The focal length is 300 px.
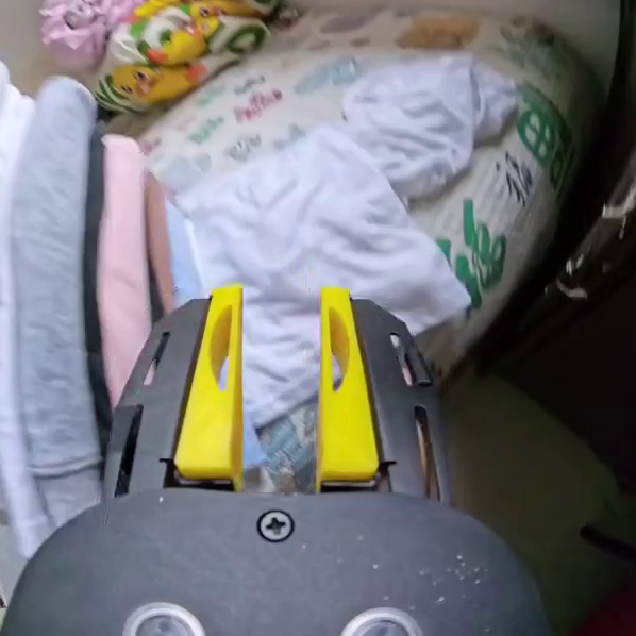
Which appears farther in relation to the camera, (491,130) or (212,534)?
(491,130)

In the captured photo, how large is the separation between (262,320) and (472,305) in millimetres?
272

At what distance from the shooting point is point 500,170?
36.4 cm

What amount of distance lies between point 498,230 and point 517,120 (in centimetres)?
20.4

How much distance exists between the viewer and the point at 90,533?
3.8cm

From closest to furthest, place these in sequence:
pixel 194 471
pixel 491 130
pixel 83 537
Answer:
1. pixel 83 537
2. pixel 194 471
3. pixel 491 130

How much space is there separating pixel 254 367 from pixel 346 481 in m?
0.285

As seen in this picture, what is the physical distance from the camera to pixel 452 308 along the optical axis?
1.054 ft

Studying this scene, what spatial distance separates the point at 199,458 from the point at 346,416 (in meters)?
0.036

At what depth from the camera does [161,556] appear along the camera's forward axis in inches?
1.52

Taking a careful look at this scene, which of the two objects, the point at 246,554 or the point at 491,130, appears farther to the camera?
the point at 491,130

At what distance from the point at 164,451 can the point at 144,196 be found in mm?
352

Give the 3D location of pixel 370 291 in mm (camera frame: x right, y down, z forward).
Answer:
(57, -28, 325)

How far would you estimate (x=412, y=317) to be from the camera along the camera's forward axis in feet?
1.060

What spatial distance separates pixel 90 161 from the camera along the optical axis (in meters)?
0.221

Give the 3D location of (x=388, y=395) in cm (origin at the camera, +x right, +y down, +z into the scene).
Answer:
(1.9, 2.0, 7.9)

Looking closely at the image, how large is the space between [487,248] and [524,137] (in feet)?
0.701

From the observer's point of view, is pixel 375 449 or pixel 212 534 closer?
pixel 212 534

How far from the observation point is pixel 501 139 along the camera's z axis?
36.5 centimetres

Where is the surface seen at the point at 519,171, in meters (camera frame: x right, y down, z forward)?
(0.309, -0.210, 0.366)

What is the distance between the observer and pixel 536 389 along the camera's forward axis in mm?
554

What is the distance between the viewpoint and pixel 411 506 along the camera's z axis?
0.165 feet

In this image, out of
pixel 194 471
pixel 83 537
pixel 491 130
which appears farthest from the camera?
pixel 491 130
